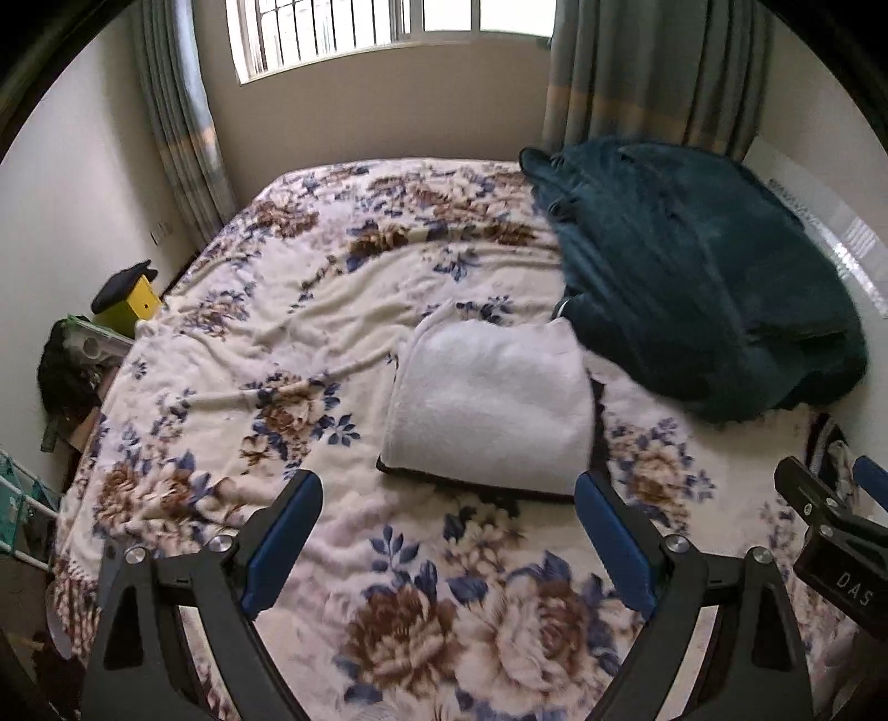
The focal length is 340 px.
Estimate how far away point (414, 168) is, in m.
0.967
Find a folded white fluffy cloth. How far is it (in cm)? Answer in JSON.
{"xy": [489, 405], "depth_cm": 38.7}
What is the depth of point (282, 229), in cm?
78.4
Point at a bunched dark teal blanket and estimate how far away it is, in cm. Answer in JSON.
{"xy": [694, 278], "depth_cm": 46.8}
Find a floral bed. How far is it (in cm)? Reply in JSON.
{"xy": [267, 311], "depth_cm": 59.3}
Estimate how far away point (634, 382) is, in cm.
51.1
